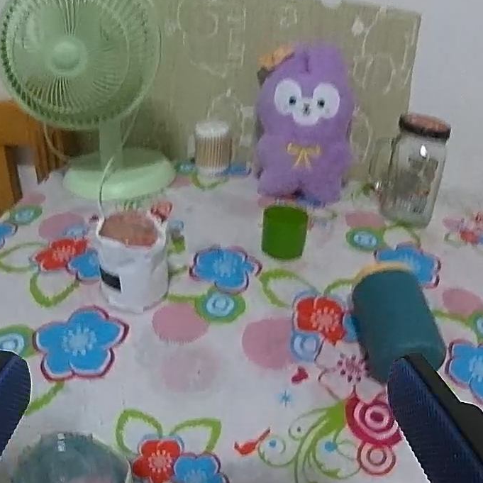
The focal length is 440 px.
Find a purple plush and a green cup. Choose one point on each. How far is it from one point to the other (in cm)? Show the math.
Purple plush: at (303, 106), depth ≈ 57.3 cm
Green cup: at (284, 222), depth ≈ 49.9 cm
Gap in the image plane ≈ 16.7 cm
Depth gap = 57.3 - 49.9 = 7.4 cm
Total distance = √(gap in the image plane² + depth gap²) = √(16.7² + 7.4²) = 18.3 cm
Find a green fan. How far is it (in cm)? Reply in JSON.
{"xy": [75, 36], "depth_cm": 45.4}
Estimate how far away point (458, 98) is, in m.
0.586
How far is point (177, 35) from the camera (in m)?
0.639
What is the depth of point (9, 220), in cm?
55.5
